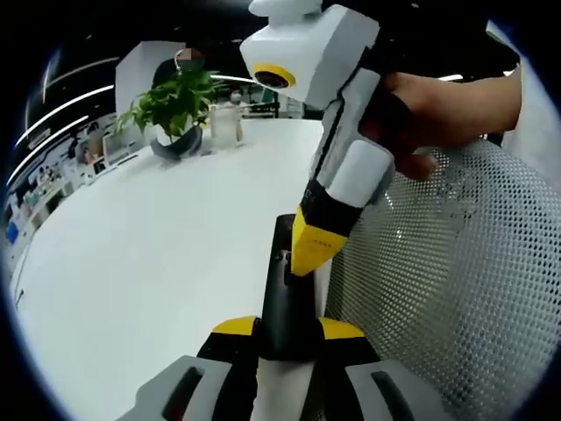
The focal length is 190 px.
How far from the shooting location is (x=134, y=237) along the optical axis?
194mm

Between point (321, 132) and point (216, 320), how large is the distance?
85.8 cm

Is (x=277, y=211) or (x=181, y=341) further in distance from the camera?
(x=277, y=211)

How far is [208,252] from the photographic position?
184 mm

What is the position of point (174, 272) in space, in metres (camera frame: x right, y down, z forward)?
(-0.118, 0.049, 0.159)

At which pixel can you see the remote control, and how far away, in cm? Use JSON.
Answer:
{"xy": [285, 288], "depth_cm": 12.0}

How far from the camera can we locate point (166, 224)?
220mm

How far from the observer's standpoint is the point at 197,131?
0.473m

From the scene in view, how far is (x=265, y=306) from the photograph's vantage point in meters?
0.117

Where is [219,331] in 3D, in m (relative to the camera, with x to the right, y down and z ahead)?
(-0.037, 0.057, 0.080)

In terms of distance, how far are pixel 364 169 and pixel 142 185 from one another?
0.470 metres

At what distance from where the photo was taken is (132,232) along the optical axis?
20.2 cm

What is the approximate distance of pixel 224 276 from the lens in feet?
0.527

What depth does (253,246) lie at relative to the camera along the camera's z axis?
0.636 feet

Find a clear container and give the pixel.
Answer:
(226, 124)

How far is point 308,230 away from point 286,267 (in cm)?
4.5

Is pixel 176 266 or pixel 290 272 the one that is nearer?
pixel 290 272

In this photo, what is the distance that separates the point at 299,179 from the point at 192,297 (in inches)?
10.28

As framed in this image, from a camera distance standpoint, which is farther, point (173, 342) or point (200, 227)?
point (200, 227)

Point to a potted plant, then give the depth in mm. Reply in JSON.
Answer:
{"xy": [175, 109], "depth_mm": 403}

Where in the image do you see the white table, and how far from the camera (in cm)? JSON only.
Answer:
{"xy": [148, 254], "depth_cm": 17.3}
